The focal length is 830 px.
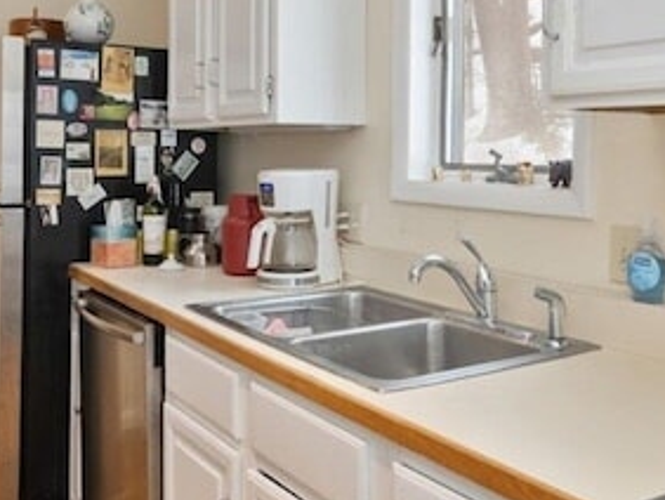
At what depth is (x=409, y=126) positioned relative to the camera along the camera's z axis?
219 cm

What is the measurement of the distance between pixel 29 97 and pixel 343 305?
1.20m

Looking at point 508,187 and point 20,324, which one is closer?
point 508,187

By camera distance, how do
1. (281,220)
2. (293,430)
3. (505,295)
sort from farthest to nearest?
(281,220)
(505,295)
(293,430)

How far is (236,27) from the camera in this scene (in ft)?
7.75

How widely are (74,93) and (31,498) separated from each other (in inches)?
51.3

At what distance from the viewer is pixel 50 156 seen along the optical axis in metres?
2.59

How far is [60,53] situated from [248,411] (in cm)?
147

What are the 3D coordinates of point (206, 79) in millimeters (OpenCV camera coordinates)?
(-394, -535, 2519)

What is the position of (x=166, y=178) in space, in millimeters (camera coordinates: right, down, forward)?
(-593, -260, 2906)

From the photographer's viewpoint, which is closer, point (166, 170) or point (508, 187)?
point (508, 187)

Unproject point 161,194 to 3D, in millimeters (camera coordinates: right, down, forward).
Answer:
(-606, -200, 2892)

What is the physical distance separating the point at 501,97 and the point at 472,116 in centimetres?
11

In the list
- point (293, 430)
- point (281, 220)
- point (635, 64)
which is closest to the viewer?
point (635, 64)

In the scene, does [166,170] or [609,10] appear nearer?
[609,10]

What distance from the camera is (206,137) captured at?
10.0 feet

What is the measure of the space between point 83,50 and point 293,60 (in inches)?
32.3

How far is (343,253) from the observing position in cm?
239

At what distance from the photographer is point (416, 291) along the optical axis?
2.12 meters

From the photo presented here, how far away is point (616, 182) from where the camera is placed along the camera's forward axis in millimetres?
1681

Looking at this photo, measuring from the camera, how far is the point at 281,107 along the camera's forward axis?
7.29ft

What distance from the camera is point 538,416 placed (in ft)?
4.13

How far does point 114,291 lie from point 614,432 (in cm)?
150
